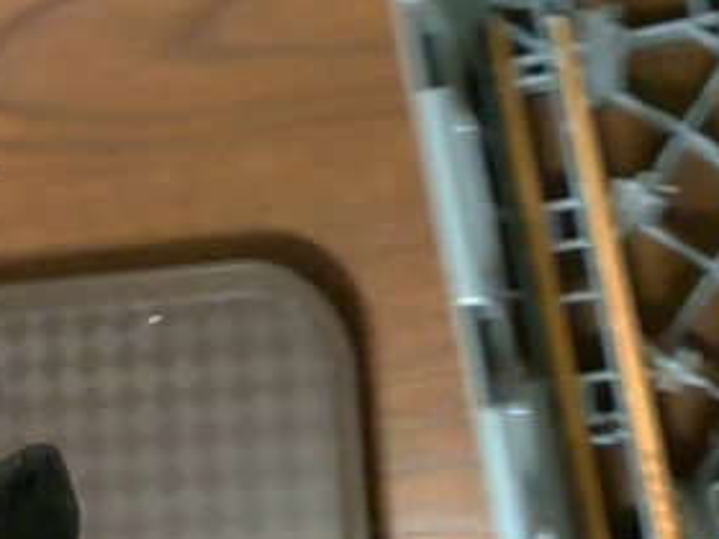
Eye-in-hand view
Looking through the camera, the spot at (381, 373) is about 35.1 cm away.
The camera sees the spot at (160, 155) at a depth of 38.4 cm.
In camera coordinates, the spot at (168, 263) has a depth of 38.0 cm.
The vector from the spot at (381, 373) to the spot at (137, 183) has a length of 14.0 cm.
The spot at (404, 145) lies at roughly 35.2 cm from the camera.
